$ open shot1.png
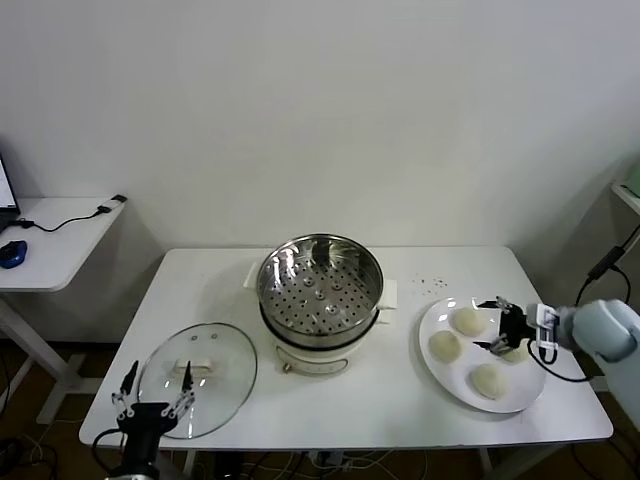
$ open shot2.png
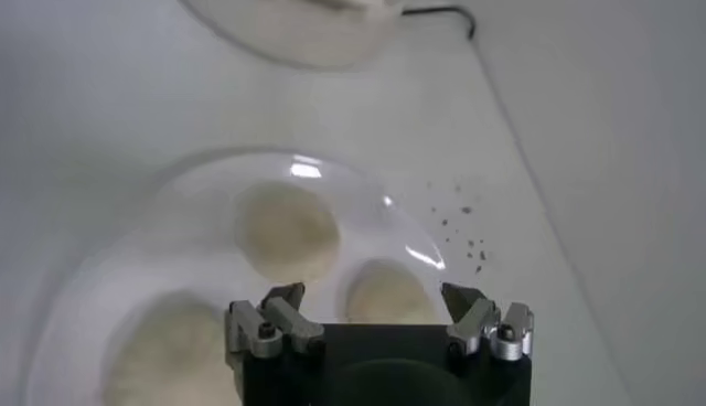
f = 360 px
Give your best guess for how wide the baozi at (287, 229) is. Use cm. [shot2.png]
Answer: ~8.9 centimetres.
